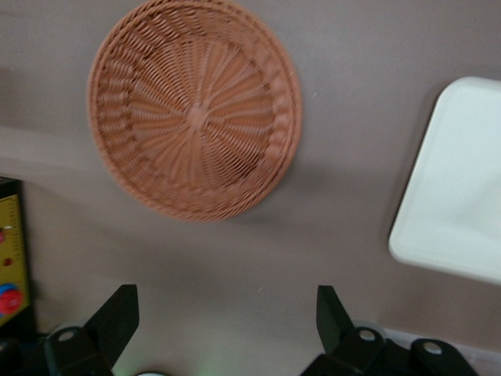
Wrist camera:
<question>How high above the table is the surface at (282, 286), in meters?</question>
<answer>0.000 meters</answer>
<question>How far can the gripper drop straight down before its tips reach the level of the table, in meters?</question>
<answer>0.313 meters</answer>
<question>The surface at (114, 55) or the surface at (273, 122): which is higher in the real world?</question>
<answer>the surface at (114, 55)</answer>
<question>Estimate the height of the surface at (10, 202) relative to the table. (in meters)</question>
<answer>0.029 meters</answer>
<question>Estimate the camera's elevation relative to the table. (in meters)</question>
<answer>0.452 meters</answer>
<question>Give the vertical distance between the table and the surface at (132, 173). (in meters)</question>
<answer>0.041 meters</answer>
